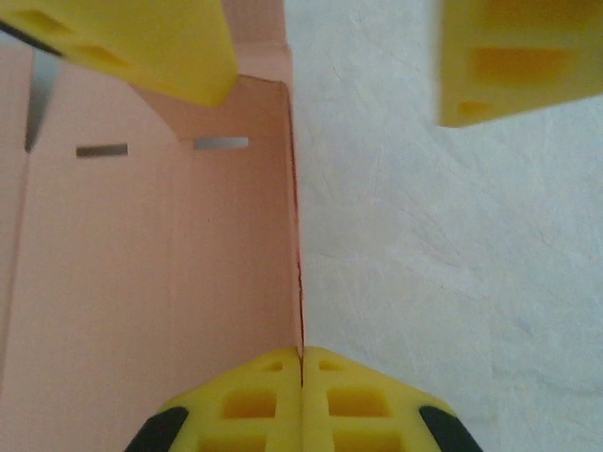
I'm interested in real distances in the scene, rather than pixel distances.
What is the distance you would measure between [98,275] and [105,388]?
42 mm

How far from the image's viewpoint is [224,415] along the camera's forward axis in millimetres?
67

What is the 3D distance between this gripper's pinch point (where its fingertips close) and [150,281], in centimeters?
8.2

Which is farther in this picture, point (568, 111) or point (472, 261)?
point (568, 111)

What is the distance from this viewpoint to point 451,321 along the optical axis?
190 millimetres

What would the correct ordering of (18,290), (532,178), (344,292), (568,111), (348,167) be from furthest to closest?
(568,111)
(532,178)
(348,167)
(344,292)
(18,290)

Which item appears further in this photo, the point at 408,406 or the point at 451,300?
the point at 451,300

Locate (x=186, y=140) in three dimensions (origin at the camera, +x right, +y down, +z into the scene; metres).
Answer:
(-0.050, -0.039, 0.166)

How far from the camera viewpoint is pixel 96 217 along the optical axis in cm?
15.2

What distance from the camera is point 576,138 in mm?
270

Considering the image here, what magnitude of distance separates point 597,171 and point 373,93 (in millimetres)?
185

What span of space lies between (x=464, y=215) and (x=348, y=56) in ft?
0.379

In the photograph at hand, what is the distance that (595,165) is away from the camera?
26.8 centimetres

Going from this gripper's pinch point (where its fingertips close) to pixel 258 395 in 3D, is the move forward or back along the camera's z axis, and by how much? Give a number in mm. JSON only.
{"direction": "back", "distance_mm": 22}

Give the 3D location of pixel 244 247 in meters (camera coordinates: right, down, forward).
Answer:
(-0.022, 0.008, 0.156)

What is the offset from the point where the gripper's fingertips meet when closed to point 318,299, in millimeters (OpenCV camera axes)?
(9, -2, 78)

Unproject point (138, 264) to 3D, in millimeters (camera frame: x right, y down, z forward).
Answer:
(-64, 15, 149)

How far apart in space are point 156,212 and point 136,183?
1.6 cm

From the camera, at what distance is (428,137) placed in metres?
0.222

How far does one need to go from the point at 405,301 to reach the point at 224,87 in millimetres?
136

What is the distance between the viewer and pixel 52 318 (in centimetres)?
13.8

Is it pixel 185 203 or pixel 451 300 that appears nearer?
pixel 185 203

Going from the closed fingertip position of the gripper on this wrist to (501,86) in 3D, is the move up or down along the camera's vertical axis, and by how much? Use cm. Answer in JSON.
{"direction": "up", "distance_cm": 5.4}

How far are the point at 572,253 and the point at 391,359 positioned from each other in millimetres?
151

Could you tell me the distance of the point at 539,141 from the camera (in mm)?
255

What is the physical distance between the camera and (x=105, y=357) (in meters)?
0.136

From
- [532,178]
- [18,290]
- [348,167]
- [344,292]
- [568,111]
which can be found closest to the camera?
[18,290]
